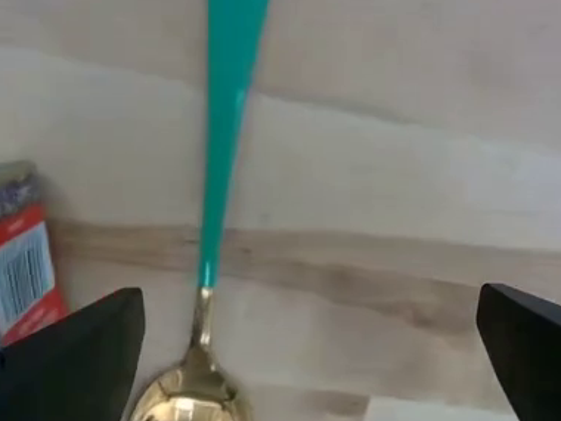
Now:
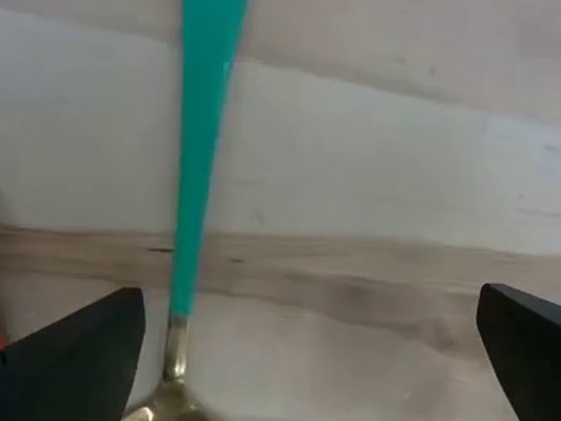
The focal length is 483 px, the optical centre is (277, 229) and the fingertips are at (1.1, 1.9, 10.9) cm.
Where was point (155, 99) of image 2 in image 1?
[187, 124]
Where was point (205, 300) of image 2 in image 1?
[224, 282]
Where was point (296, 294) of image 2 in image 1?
[295, 279]
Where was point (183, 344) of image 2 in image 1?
[208, 316]
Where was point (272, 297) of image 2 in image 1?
[276, 281]
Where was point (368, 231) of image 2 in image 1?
[353, 227]
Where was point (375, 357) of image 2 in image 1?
[364, 333]
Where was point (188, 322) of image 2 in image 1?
[212, 297]
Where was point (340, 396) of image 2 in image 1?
[337, 367]
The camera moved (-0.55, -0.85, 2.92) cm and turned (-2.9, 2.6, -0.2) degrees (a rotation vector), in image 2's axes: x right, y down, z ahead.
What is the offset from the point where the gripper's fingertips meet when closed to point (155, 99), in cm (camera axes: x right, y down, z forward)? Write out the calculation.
In image 1: (187, 124)
Lens distortion: small
Corrected for the turn = (187, 124) rotated by (2.9, -2.6, 0.2) degrees = (163, 97)
Parallax in x = 163 - 155 = 8 px, too small to triangulate
Estimated depth: about 10.1 cm
Right of the camera = (x - centre x) * depth / focal length = (155 - 277) * 10.1 / 483 = -2.6 cm
Down from the camera = (y - centre y) * depth / focal length = (99 - 229) * 10.1 / 483 = -2.7 cm
Offset = (right, down, depth) - fingertips = (-2.6, -2.7, 10.1) - (1.1, 1.9, 10.9) = (-3.7, -4.6, -0.8) cm
Between the fingers? no
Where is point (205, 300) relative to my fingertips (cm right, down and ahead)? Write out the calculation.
In image 1: (224, 282)
Lens distortion: small
Corrected for the turn = (224, 282) rotated by (2.9, -2.6, 0.2) degrees = (202, 257)
Parallax in y = 257 - 300 = -43 px
Pixels from centre = 257 - 229 = 28 px
Depth = (focal length * move down - pixels from centre * move ahead) / parallax = (483 * (-0.85) - 28 * 2.92) / (-43) = (-410.55 - 81.76) / (-43) = -492.31 / (-43) = 11.4 cm
Right of the camera = (x - centre x) * depth / focal length = (205 - 277) * 11.4 / 483 = -1.7 cm
Down from the camera = (y - centre y) * depth / focal length = (300 - 229) * 11.4 / 483 = 1.7 cm
Offset = (right, down, depth) - fingertips = (-1.7, 1.7, 11.4) - (1.1, 1.9, 10.9) = (-2.8, -0.2, 0.5) cm
Between the fingers? maybe
